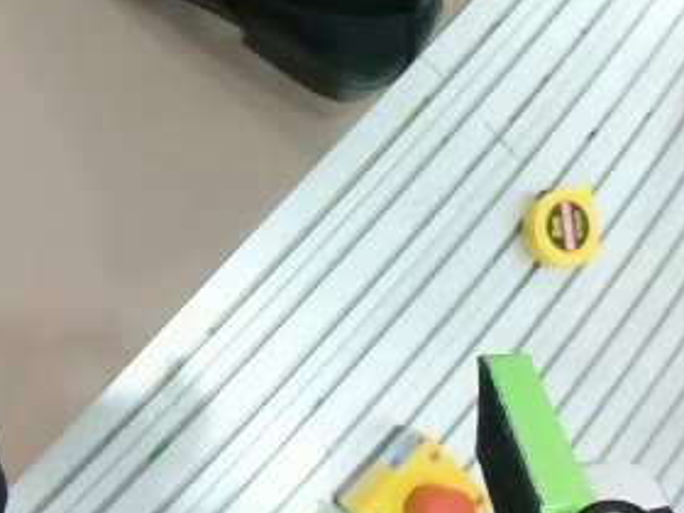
**Estimate the real-world distance between the spot at (519, 64) and the spot at (208, 257). I need it in metres. Leave out the unit.**
0.348

**Checking: how far is the spot at (343, 509) from the spot at (565, 196)? I need it in metres. Leave out the unit.**
0.288

**What's the depth to the spot at (565, 196)? I need it in metres. Leave out the unit.**
0.679

